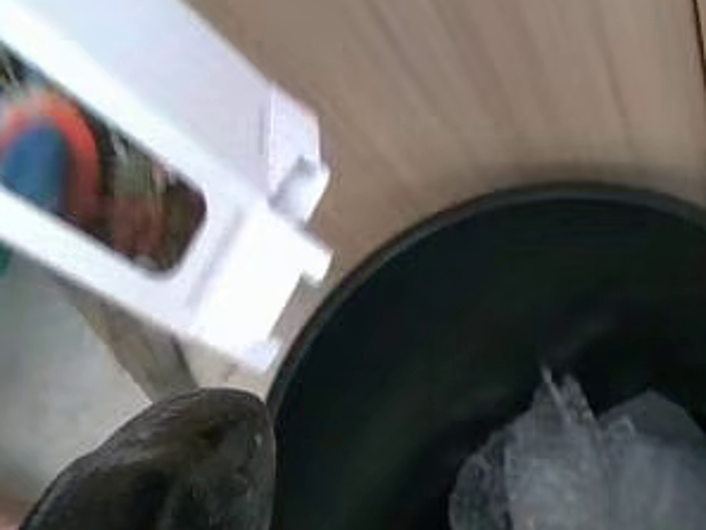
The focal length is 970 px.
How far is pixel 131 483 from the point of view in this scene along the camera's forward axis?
0.074 meters

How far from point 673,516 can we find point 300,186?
1.152 ft

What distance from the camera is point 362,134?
51.0cm

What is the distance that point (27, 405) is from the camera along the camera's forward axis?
925 millimetres

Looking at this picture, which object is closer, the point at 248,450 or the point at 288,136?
the point at 248,450

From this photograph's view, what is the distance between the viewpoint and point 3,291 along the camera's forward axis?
0.992 meters

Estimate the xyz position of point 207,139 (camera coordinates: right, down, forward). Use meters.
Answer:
(-0.049, -0.042, 0.348)

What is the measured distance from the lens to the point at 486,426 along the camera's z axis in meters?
0.629

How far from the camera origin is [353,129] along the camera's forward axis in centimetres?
50.7

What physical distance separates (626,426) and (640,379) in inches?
1.32

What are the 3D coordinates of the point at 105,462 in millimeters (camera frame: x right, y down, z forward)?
(-20, 16, 79)

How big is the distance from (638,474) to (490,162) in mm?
238

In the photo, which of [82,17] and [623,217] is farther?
[623,217]

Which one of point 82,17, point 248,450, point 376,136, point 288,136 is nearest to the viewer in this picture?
point 248,450

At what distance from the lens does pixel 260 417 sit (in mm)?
99

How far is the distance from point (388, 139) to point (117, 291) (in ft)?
0.669

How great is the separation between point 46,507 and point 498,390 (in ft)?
1.823

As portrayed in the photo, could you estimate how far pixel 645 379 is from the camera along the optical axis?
60.6 cm

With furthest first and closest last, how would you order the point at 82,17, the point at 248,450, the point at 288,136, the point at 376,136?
1. the point at 376,136
2. the point at 288,136
3. the point at 82,17
4. the point at 248,450

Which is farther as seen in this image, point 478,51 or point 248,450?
point 478,51

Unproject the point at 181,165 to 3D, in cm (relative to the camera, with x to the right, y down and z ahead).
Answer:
(-5.6, -3.2, 34.0)

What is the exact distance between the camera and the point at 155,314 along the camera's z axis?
35.3 centimetres

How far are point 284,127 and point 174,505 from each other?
0.329 m
